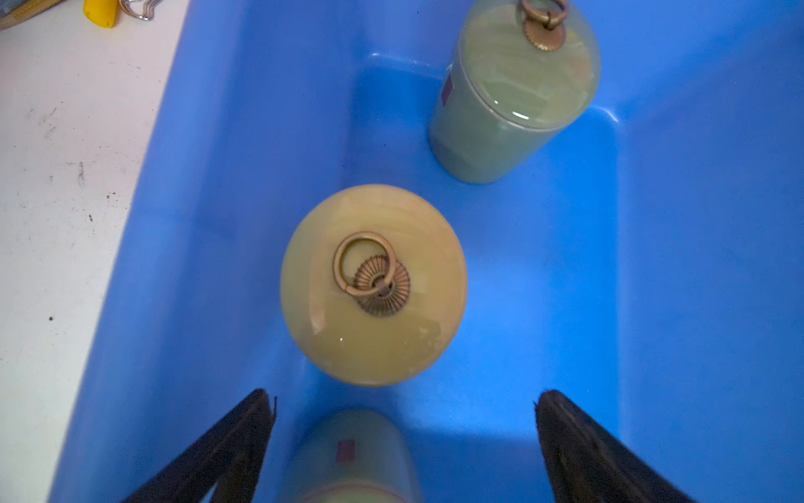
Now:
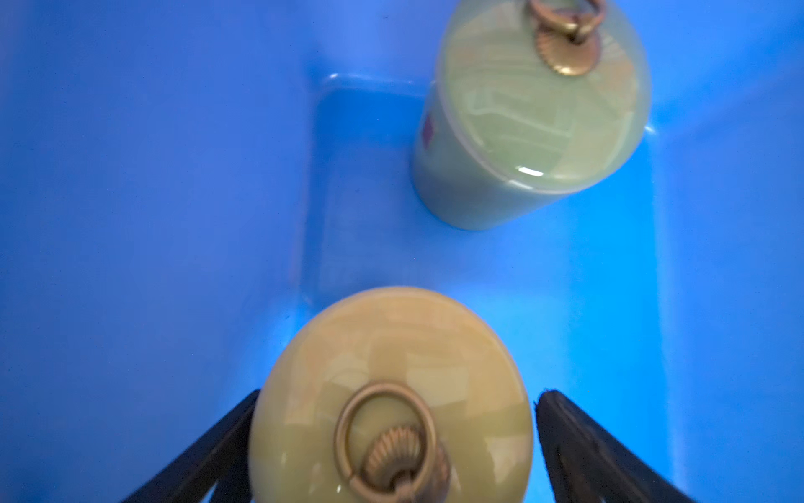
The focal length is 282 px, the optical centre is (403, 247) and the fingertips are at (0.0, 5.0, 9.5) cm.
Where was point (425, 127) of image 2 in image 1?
[444, 89]
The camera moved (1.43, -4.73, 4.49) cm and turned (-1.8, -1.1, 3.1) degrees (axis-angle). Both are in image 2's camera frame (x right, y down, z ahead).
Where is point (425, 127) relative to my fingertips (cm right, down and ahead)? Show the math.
In image 1: (444, 89)
Lens distortion: small, but non-square pixels can throw off triangulation
Depth ≈ 12.6 cm
Right of the camera ≈ 1.0 cm
Down from the camera ≈ -5.0 cm
From the fingertips = (right, down, depth) - fingertips = (1.0, -5.0, 12.6) - (0.0, 5.0, 9.5) = (1.0, -10.0, 3.1) cm
If I closed now, would that point be between the fingertips? no
